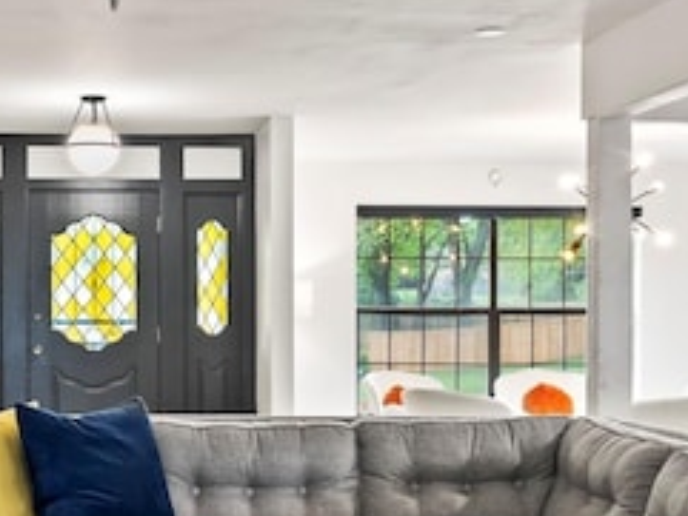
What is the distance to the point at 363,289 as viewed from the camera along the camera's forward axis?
11357 millimetres

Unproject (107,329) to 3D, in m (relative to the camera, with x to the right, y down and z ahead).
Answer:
(-1.73, 0.52, 9.58)

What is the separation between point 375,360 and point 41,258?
3209 mm

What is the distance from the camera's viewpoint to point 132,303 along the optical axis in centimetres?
962

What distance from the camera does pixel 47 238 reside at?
953cm

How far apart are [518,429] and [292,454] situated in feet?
2.43

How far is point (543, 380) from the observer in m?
9.14

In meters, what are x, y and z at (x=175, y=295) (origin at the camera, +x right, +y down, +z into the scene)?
(-1.24, 0.27, 9.65)

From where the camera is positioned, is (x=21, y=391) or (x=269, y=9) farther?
(x=21, y=391)

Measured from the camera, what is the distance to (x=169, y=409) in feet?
31.8

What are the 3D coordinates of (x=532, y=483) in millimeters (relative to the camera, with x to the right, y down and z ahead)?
(583, 710, 4295)

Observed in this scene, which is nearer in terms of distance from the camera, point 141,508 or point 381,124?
point 141,508

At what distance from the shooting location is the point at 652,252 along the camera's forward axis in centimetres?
1163

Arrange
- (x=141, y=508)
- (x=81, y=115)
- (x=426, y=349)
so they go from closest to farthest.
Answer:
(x=141, y=508) → (x=81, y=115) → (x=426, y=349)

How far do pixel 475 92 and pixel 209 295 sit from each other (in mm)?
2909

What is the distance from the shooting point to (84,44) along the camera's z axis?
6113 mm

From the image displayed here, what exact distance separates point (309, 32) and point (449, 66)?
1.15 metres

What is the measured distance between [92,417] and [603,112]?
3101 millimetres

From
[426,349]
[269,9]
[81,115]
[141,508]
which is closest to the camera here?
[141,508]

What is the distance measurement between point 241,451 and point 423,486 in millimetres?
584

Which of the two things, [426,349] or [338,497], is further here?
[426,349]

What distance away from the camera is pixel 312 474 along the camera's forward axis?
13.8ft

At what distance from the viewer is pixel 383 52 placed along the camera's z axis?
6501mm
